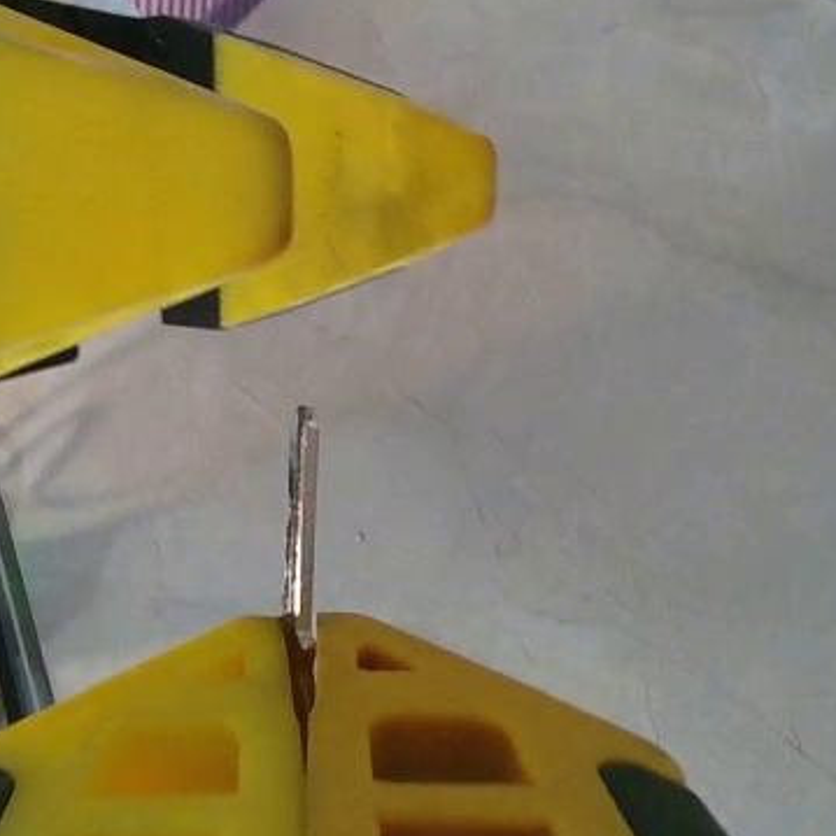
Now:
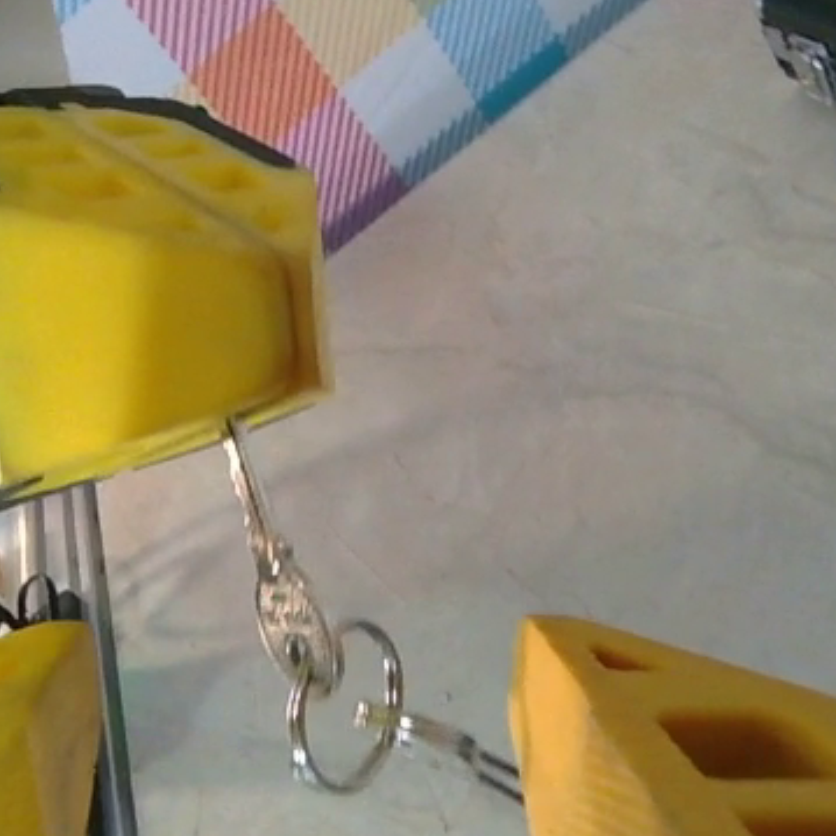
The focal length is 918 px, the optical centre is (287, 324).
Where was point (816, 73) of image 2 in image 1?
out of view
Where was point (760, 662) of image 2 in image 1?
[676, 472]
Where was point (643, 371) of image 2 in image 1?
[541, 174]
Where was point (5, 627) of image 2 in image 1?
out of view
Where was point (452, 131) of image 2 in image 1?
out of view
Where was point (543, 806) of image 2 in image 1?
on the gripper
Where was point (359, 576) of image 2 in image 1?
[257, 420]
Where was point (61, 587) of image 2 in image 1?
out of view
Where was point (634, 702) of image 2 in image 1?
on the gripper
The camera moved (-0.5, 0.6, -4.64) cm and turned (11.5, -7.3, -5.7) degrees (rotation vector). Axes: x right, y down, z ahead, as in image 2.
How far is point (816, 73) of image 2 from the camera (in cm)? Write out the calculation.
In image 1: out of view, so can't triangulate
Estimated depth ≈ 47.1 cm
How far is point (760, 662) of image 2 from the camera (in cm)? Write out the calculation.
In image 1: (676, 472)
Lens distortion: small
With the camera's turn undone = (676, 472) rotated by (-11.5, 7.3, 5.7) degrees = (824, 738)
Disparity in y = 738 - 662 = 76 px
Pixels from centre = 738 - 324 = 414 px
Depth = (focal length × move down - pixels from centre × move ahead) / disparity = (918 × 0.6 - 414 × (-4.64)) / 76 = (550.8 - (-1920.96)) / 76 = 2471.76 / 76 = 32.5 cm
